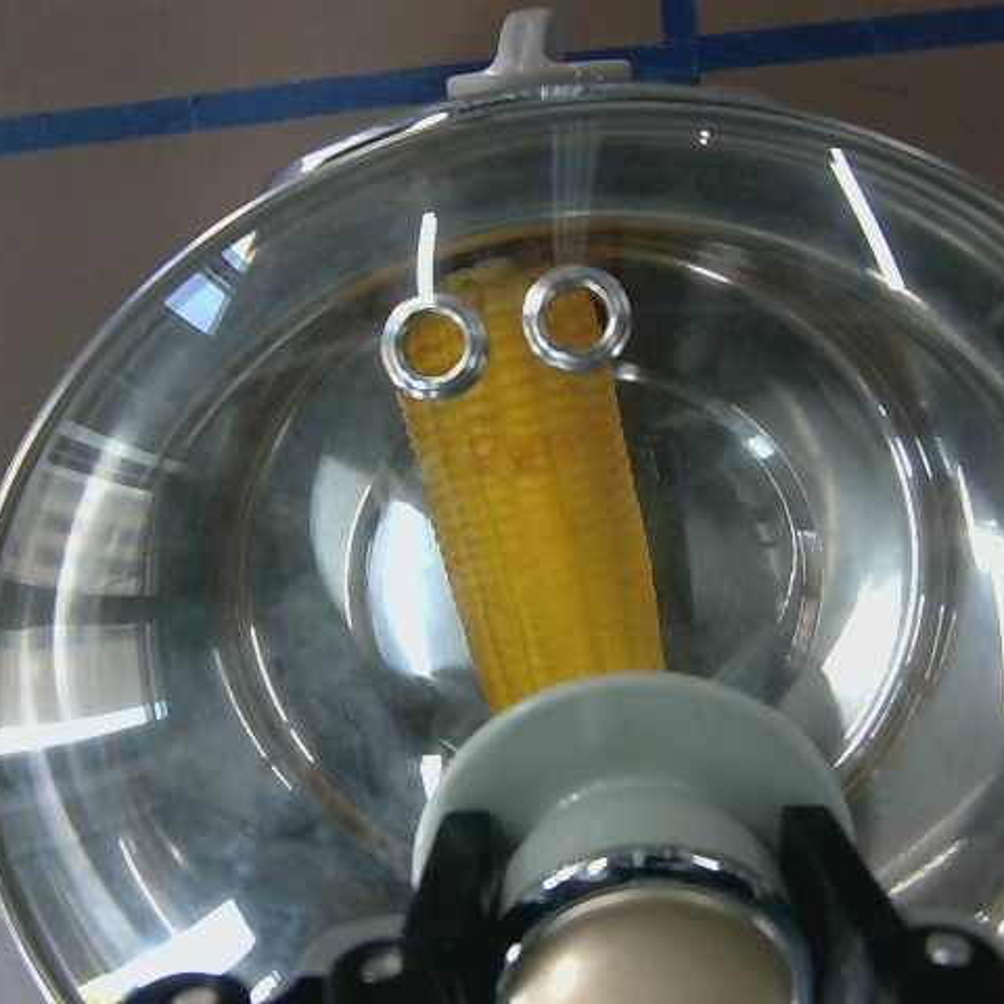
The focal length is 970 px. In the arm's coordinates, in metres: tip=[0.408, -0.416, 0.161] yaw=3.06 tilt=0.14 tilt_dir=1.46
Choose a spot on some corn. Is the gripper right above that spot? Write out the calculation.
Corn: at (521, 459)
Spot straight below the gripper: (614, 689)
Offset right in the picture ~ -0.021 m
Offset up in the picture ~ 0.055 m
Picture right, in the arm's axes = (cos(yaw), sin(yaw)) = (cos(3.06), sin(3.06)) = (-0.997, 0.082)
Picture up, in the arm's axes = (-sin(yaw), cos(yaw)) = (-0.082, -0.997)
Move = offset right * picture right + offset up * picture up = -0.021 * (-0.997, 0.082) + 0.055 * (-0.082, -0.997) = (0.016, -0.057) m
Goal = tip + move = (0.408, -0.416) + (0.016, -0.057) = (0.424, -0.473) m
Length of the move = sqrt(0.016**2 + (-0.057)**2) = 0.059 m
Lined up (within 0.02 m)? 0.059 >= 0.02, so no
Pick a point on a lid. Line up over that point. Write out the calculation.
Lid: at (902, 496)
Spot straight below the gripper: (614, 689)
Offset right in the picture ~ 0.076 m
Offset up in the picture ~ 0.035 m
Picture right, in the arm's axes = (cos(yaw), sin(yaw)) = (cos(3.06), sin(3.06)) = (-0.997, 0.082)
Picture up, in the arm's axes = (-sin(yaw), cos(yaw)) = (-0.082, -0.997)
Move = offset right * picture right + offset up * picture up = 0.076 * (-0.997, 0.082) + 0.035 * (-0.082, -0.997) = (-0.079, -0.029) m
Goal = tip + move = (0.408, -0.416) + (-0.079, -0.029) = (0.329, -0.445) m
Length of the move = sqrt((-0.079)**2 + (-0.029)**2) = 0.084 m
Lined up before the move (within 0.02 m)? 0.084 >= 0.02, so no
